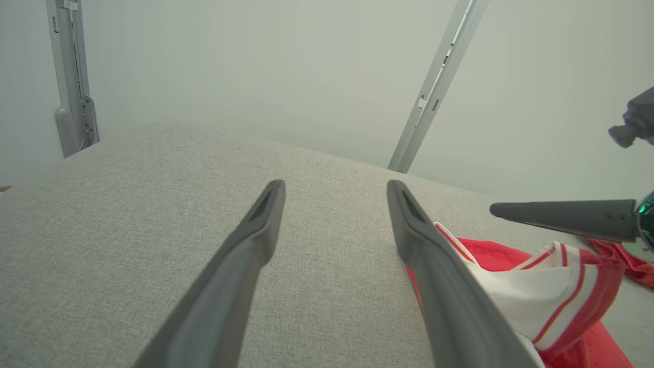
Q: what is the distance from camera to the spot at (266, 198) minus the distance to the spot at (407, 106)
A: -675 mm
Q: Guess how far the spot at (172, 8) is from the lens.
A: 624 mm
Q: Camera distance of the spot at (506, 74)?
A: 716 mm
